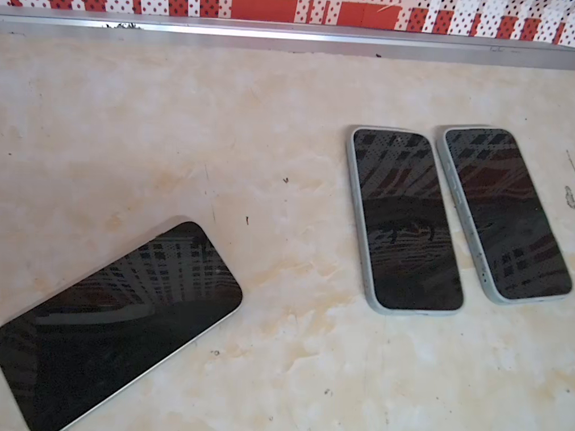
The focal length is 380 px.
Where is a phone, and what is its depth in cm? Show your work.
Position in the image: (409, 259)
Edges: (391, 128), (417, 312)
Size in pixels = sqrt((417 - 391)^2 + (312 - 128)^2) = 186 px
Actual size: about 14.8 cm
Depth = focal length * actual size / size in pixels = 380 * 14.8 / 186 = 30.2 cm
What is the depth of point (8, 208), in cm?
26.5
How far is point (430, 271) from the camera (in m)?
0.29
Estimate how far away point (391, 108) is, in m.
0.35
